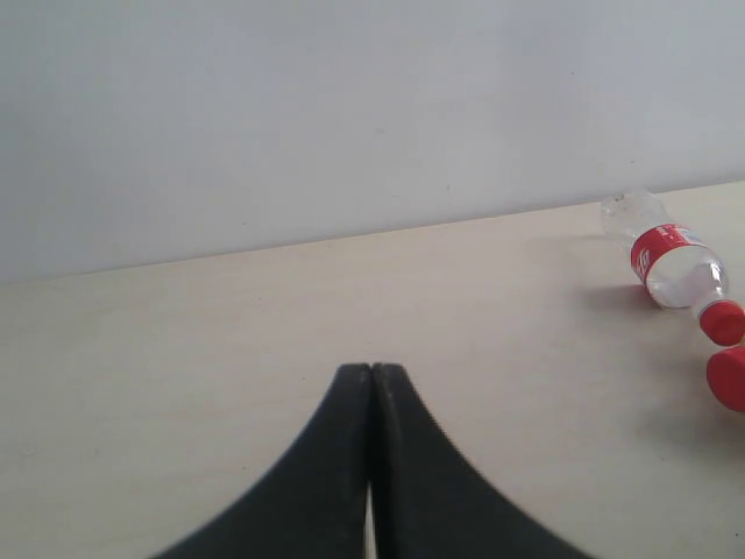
left or right of the jaws: the small bottle located at (675,262)
A. left
B. right
B. right

How far do I need to slide sideways to line up with the red cap located at (730,377)?
A. right by 23.2 cm
B. left by 23.2 cm
A. right by 23.2 cm

Given the gripper's current pointing direction, how far ahead of the fingertips is the red cap located at (730,377)?
A. 12.1 cm
B. 22.3 cm
B. 22.3 cm

what's the forward distance to the small bottle located at (675,262) from the fingertips along the tool axis
A. 34.9 cm
B. 71.4 cm
A. 34.9 cm

